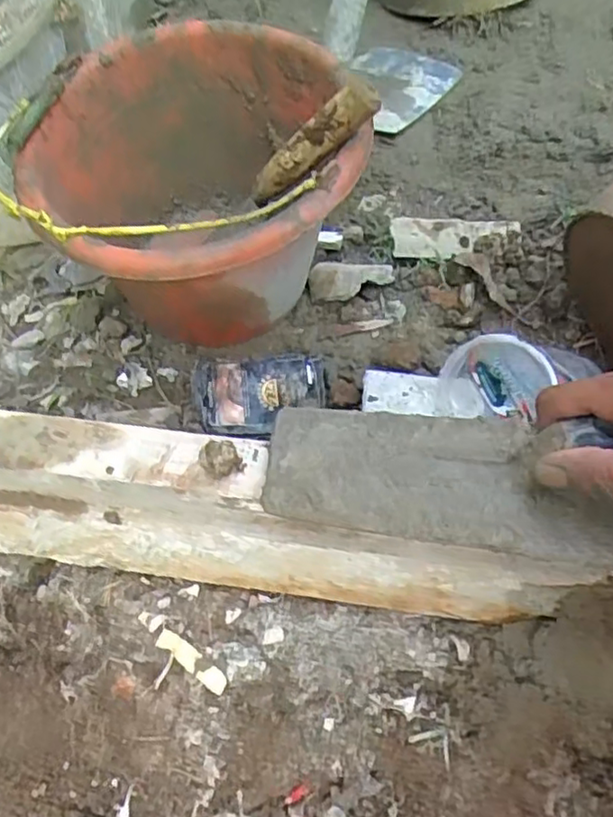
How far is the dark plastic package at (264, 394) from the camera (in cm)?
57.9
